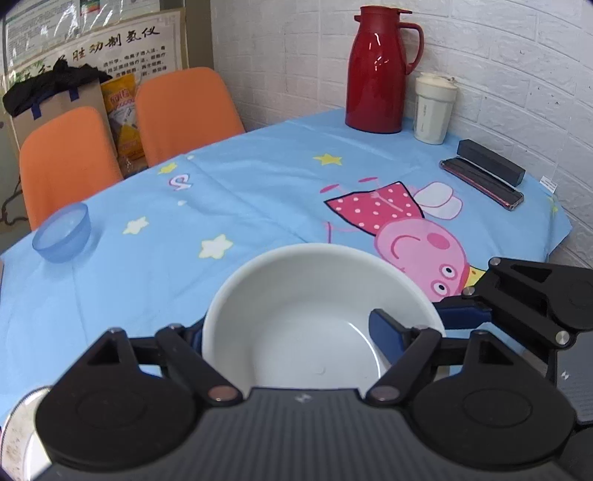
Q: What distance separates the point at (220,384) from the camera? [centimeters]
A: I'd say 6.4 cm.
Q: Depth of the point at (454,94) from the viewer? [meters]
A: Its depth is about 0.435 m.
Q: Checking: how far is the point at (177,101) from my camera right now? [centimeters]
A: Close to 76.8 cm.
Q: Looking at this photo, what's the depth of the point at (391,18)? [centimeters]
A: The camera is 39.4 cm from the point at (391,18).
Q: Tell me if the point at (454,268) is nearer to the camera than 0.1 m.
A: nope
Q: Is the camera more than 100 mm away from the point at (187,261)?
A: yep
